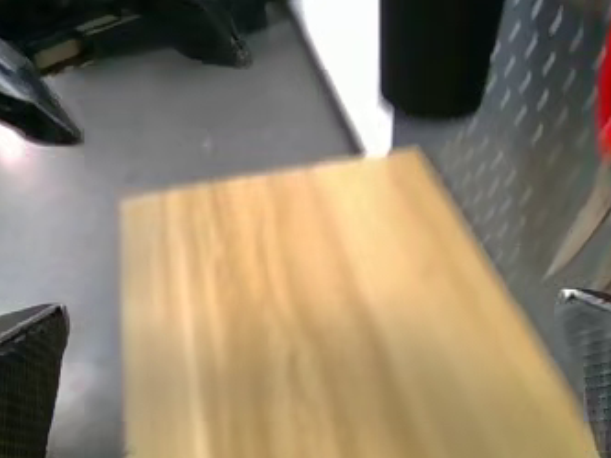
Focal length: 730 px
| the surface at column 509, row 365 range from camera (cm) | 48.7 |
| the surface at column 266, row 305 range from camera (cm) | 54.9 |
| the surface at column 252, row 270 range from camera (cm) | 58.3 |
